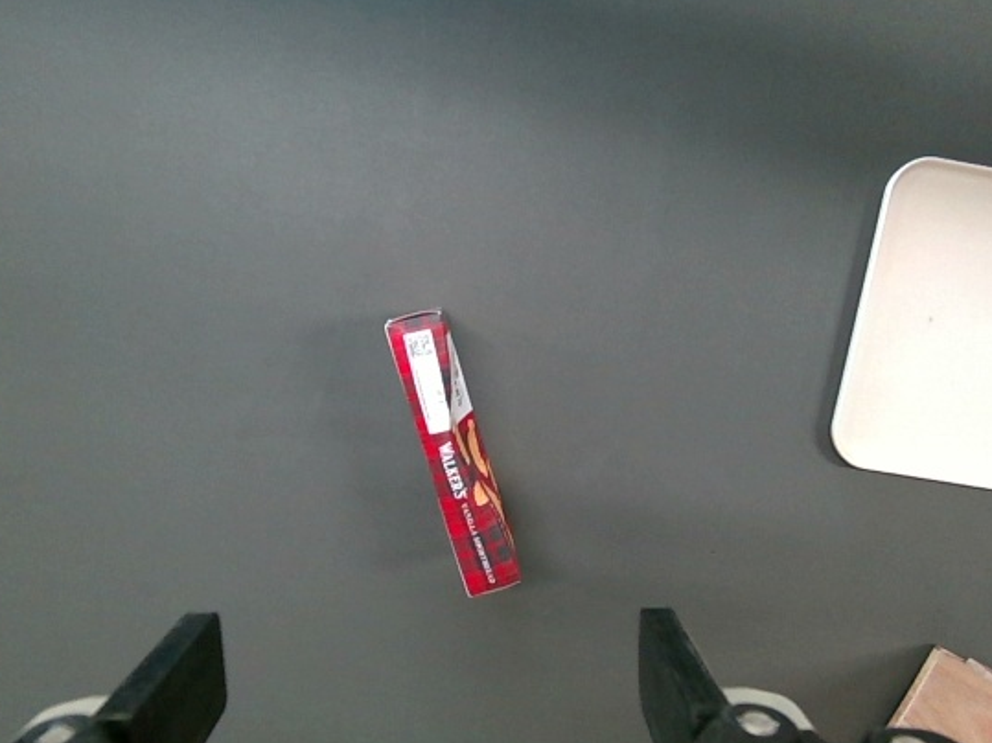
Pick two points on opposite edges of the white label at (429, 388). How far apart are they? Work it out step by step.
Actual size ≈ 7.2 cm
Opposite edges: (416, 332), (440, 431)
Size in the image = √((440 - 416)² + (431 - 332)²) = 102 px
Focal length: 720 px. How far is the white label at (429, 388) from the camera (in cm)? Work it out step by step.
Distance = focal length × actual size / size in the image = 720 × 7.2 / 102 = 50.8 cm
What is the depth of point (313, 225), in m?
0.588
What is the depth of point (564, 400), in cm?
61.1
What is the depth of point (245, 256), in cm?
59.0
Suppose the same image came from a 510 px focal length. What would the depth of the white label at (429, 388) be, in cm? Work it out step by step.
Distance = focal length × actual size / size in the image = 510 × 7.2 / 102 = 36.0 cm
